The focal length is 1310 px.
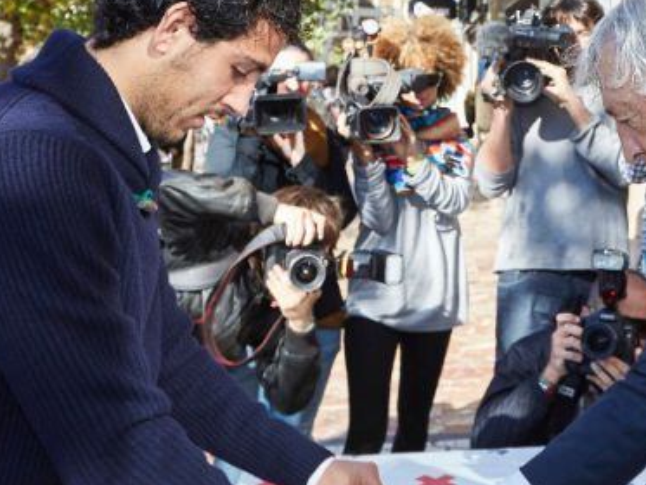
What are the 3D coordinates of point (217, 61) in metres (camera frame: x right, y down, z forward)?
(-0.16, -0.27, 2.00)

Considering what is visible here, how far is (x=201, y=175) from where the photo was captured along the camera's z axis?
12.9 feet

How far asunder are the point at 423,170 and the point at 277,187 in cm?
54

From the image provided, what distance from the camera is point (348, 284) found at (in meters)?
4.93

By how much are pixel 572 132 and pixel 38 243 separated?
3.50 m

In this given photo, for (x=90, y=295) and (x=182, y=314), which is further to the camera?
(x=182, y=314)

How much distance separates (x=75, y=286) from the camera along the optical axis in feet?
5.77

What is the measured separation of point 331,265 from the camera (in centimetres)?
419

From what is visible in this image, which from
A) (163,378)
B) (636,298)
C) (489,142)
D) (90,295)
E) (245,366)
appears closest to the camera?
(90,295)

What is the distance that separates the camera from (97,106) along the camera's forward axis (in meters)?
1.90

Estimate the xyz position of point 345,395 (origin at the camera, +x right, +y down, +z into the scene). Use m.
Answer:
(0.14, 0.94, 7.97)

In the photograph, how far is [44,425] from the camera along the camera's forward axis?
1.77 m

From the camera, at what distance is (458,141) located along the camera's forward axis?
16.7ft

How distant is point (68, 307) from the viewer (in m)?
1.75

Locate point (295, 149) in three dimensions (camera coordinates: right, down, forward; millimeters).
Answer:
(-96, -327, 4669)

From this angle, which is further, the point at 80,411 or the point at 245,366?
the point at 245,366

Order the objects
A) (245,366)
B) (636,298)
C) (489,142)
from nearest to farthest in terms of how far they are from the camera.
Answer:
(636,298) < (245,366) < (489,142)

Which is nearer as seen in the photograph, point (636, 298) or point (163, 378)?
point (163, 378)

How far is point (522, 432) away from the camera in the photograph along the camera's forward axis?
11.5ft

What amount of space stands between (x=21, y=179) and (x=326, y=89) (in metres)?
3.24

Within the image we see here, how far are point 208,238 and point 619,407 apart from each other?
5.83 ft

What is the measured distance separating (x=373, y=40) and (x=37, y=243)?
3663mm

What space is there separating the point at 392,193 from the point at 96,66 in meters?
2.95
